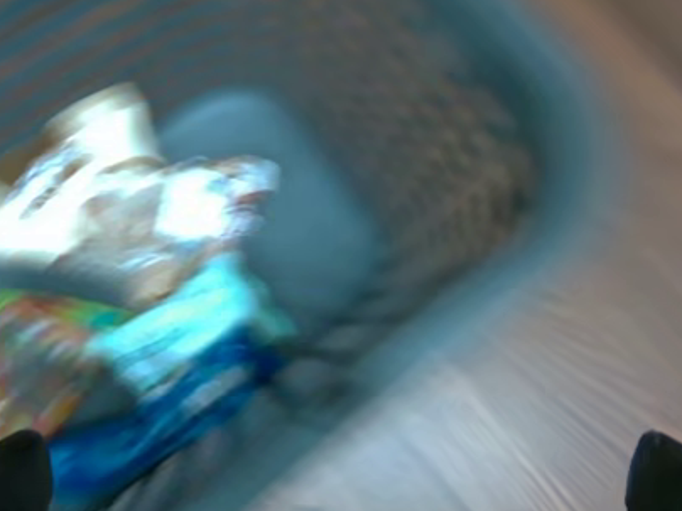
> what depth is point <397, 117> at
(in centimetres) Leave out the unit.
48.9
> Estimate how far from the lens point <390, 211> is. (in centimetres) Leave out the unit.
47.4
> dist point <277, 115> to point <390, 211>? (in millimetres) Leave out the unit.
132
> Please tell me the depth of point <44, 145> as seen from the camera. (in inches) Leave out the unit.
15.6
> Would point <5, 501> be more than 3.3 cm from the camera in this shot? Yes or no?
yes
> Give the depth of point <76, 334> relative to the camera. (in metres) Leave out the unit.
0.394
